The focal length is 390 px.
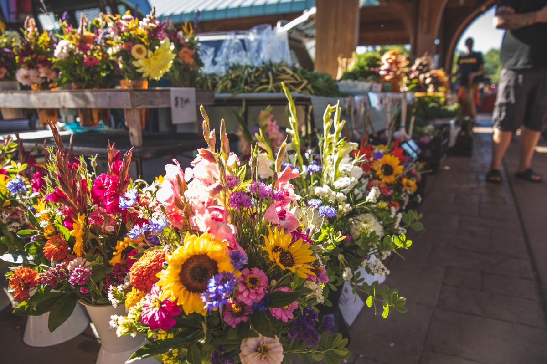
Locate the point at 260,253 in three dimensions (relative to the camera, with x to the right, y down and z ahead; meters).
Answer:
(-0.03, 0.17, 0.93)

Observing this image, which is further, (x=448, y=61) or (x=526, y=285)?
(x=448, y=61)

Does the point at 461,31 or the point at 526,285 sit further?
the point at 461,31

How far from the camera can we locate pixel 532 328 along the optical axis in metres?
1.75

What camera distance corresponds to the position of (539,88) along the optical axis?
13.0 feet

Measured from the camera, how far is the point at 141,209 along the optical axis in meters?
1.01

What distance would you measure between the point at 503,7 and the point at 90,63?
386cm

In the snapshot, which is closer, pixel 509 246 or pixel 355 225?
pixel 355 225

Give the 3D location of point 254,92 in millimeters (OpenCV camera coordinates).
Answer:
(-151, -699, 3018)

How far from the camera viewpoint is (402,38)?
18.7 meters

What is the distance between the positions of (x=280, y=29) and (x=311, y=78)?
150 centimetres

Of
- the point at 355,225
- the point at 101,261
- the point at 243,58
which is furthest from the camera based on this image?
the point at 243,58

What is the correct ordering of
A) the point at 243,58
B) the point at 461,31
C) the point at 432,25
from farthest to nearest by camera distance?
the point at 461,31
the point at 432,25
the point at 243,58

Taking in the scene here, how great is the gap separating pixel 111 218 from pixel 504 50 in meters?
4.42

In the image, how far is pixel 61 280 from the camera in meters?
1.02

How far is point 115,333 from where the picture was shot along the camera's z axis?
1.24 metres

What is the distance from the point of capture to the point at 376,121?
3.71 m

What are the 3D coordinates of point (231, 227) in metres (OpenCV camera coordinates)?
(-0.09, 0.10, 0.82)

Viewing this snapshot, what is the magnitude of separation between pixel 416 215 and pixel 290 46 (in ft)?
15.3

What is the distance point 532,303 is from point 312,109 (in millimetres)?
1635

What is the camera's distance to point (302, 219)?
1142mm

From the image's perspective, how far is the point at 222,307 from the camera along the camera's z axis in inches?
32.9

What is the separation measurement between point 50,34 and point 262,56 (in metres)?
2.24
